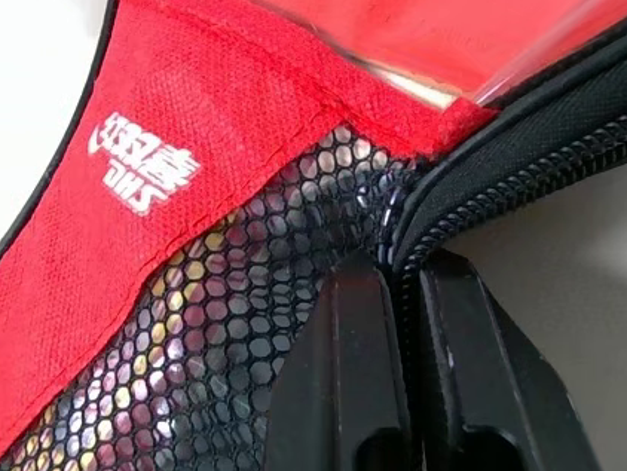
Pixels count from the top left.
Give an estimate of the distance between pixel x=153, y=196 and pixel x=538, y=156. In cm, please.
Roughly 7.4 cm.
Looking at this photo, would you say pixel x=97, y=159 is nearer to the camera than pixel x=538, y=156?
No.
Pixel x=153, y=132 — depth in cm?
Roughly 12.0 cm.
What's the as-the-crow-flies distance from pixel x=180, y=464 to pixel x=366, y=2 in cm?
Roughly 9.3 cm.
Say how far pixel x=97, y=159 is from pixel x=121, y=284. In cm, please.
Roughly 3.1 cm.
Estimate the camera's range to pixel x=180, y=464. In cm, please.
Roughly 10.3 cm.
